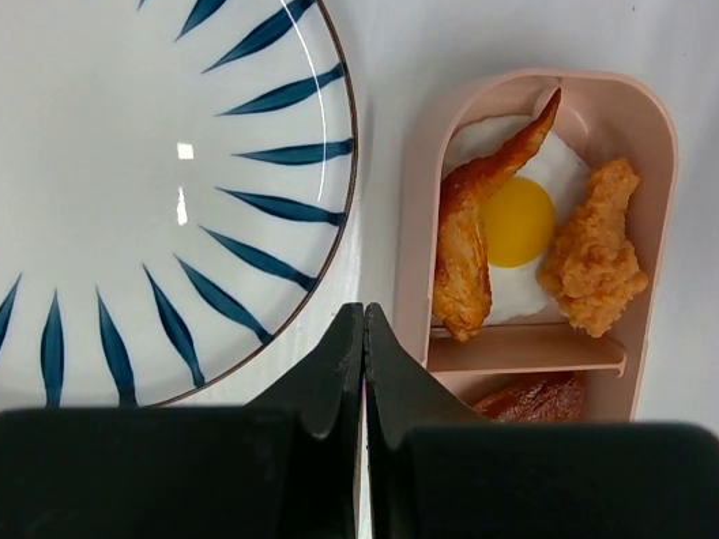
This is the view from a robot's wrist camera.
the open pink lunch box tray @ column 658, row 193 depth (from camera) = 0.21 metres
range to point column 338, row 270 = 0.23 metres
Euclidean the crumbed nugget @ column 594, row 248–the orange wing @ column 465, row 262 = 0.05 metres
the fried egg @ column 519, row 221 depth (from camera) = 0.22 metres
range the open pink lunch box tray @ column 658, row 193 to the fried egg @ column 519, row 221 = 0.05 metres
estimated depth of the orange wing @ column 465, row 262 = 0.20 metres
